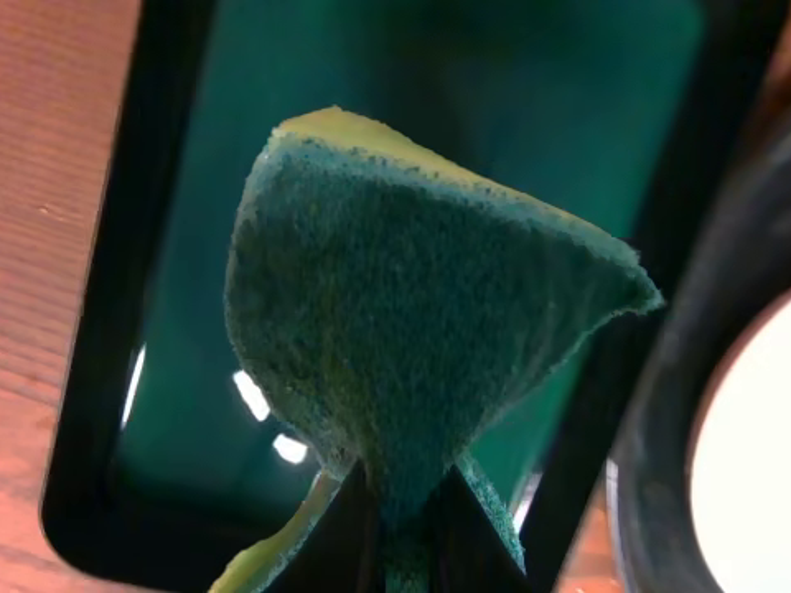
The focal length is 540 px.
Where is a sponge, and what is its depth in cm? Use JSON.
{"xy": [424, 287], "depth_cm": 7.9}
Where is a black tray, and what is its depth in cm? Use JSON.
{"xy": [628, 147], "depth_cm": 20.4}
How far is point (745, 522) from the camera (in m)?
0.24
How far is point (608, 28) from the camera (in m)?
0.20
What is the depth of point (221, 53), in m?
0.19
